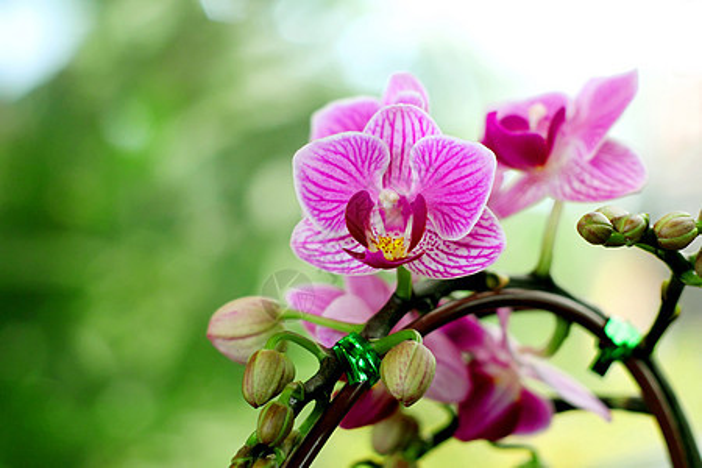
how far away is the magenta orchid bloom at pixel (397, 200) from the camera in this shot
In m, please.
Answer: 0.268 metres
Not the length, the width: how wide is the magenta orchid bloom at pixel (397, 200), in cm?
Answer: 4.8 centimetres
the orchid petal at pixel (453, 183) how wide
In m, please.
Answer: 0.024 metres
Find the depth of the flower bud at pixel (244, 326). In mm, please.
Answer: 271 millimetres
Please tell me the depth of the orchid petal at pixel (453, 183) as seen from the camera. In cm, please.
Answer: 26.1 centimetres
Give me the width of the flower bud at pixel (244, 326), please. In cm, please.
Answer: 1.3 centimetres
